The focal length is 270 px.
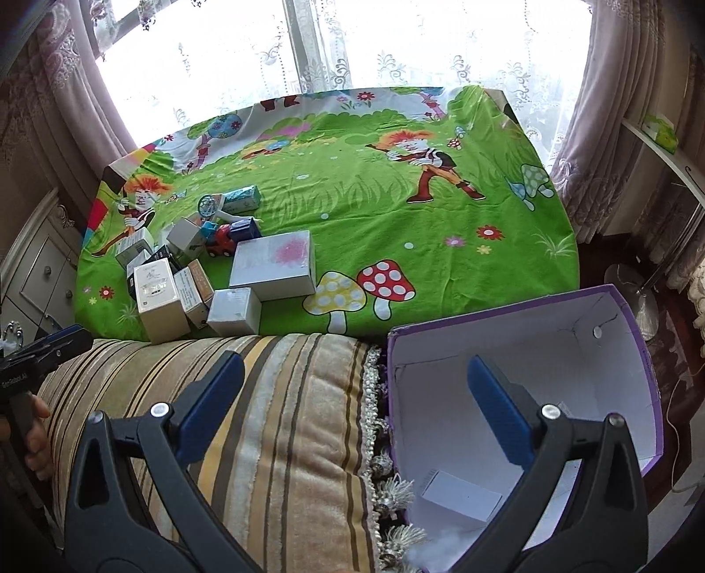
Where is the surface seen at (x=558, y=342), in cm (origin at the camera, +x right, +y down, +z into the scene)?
(29.1, 9.9, 30.3)

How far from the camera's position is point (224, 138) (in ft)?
1.963

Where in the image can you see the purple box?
(635, 322)

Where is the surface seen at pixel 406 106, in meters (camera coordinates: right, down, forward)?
(0.121, -0.408, 0.565)

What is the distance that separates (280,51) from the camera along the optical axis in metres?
0.562

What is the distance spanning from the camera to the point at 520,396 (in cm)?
7.1

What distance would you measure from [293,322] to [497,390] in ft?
0.725

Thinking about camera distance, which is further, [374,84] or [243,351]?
[374,84]

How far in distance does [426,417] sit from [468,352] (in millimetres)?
95

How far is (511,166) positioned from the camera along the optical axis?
35.3cm

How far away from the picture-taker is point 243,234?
0.294 metres

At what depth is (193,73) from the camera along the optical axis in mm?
523

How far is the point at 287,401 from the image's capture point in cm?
16.1

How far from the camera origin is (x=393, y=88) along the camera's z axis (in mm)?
595

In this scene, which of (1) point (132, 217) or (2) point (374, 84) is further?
(2) point (374, 84)

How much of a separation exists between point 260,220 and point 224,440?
30.0 centimetres

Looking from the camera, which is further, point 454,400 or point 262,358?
point 454,400

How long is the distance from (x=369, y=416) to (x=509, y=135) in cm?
43.6
